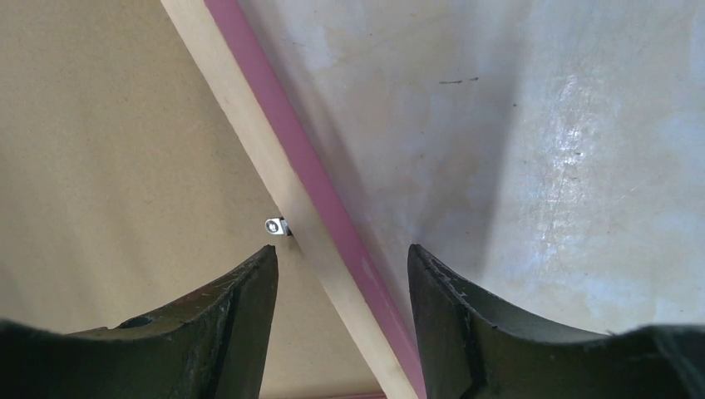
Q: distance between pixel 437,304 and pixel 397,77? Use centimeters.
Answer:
It comes to 7.6 cm.
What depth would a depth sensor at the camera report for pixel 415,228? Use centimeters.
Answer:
Around 14.5 cm.
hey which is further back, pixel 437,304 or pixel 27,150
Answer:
Pixel 27,150 is more distant.
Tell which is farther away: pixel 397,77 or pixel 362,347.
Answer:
It's pixel 362,347.
